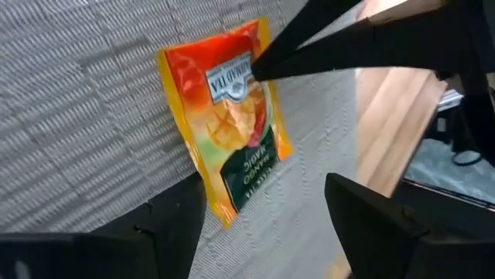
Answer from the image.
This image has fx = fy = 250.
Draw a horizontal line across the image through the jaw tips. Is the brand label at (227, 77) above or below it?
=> above
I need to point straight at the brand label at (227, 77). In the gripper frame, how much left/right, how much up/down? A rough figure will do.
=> left 2 cm, then up 4 cm
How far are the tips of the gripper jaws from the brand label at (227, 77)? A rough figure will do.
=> 5 cm
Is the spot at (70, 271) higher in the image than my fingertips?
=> no
